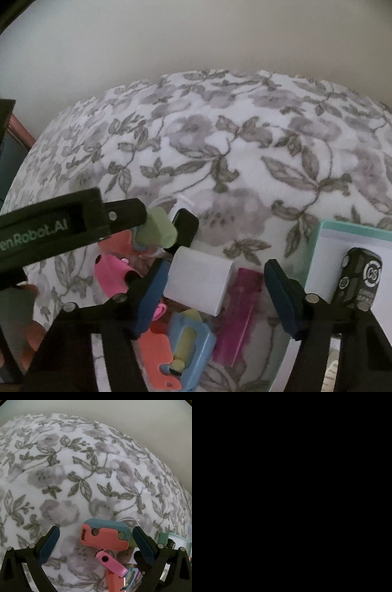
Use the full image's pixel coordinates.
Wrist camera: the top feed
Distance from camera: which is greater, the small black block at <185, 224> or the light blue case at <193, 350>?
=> The small black block is deeper.
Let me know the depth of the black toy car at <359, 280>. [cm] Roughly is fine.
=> Estimated at 8 cm.
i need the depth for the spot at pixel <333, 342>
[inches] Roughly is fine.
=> Roughly 3 in.
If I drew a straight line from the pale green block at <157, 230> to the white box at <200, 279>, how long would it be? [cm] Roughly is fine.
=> That's roughly 4 cm.
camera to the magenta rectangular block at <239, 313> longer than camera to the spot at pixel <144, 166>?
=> No
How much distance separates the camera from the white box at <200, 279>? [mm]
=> It's 116 mm away.
